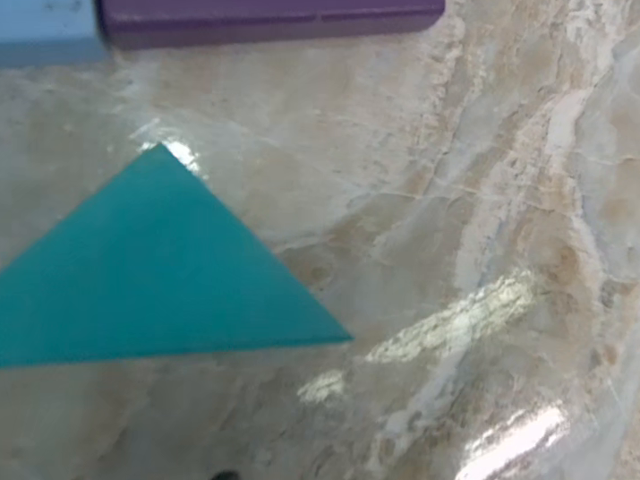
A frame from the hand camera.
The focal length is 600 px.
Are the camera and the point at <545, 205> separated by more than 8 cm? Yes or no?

Yes

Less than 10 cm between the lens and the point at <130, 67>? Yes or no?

No

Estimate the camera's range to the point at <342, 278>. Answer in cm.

The camera is 12.9 cm from the point at <342, 278>.

